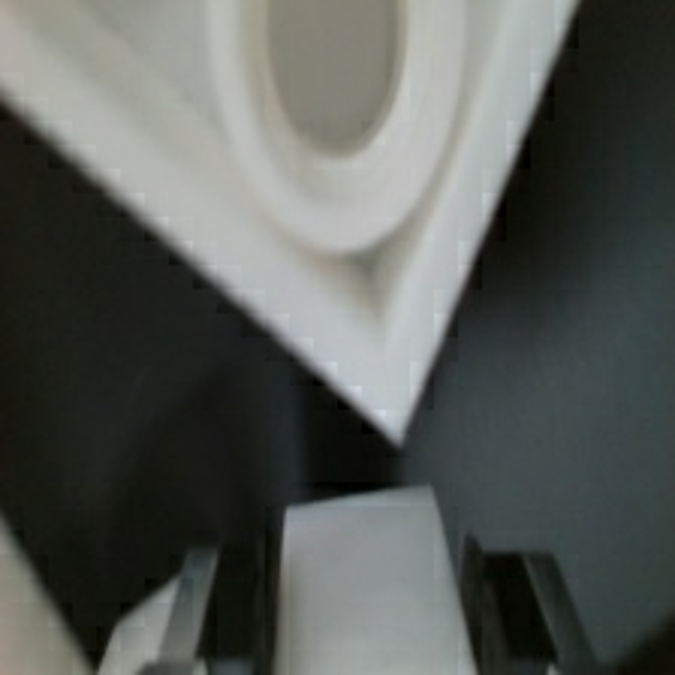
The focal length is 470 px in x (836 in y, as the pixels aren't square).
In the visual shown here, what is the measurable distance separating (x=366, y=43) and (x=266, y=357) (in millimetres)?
49

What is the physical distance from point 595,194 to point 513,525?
0.175ft

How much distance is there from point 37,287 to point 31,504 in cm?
3.5

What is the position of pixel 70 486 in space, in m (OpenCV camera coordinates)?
(-0.071, 0.023, 0.125)

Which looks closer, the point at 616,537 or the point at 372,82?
the point at 372,82

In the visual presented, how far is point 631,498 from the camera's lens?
131 millimetres

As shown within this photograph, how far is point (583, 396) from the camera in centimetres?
12.4

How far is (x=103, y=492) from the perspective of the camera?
0.13 m

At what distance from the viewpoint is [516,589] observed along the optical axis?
0.08 metres

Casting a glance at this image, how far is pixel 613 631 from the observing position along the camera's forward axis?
0.14 m

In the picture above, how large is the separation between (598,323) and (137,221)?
11.4cm

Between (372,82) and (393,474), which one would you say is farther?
(393,474)

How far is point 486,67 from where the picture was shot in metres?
0.08

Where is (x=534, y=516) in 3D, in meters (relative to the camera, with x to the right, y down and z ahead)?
(0.053, 0.029, 0.132)

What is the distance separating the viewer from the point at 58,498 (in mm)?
126

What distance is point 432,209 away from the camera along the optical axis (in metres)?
0.09

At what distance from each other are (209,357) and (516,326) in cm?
7.7

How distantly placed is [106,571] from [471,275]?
107 millimetres

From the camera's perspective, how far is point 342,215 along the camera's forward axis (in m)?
0.09

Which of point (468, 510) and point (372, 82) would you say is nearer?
point (372, 82)

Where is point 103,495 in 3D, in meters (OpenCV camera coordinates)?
(-0.063, 0.024, 0.126)
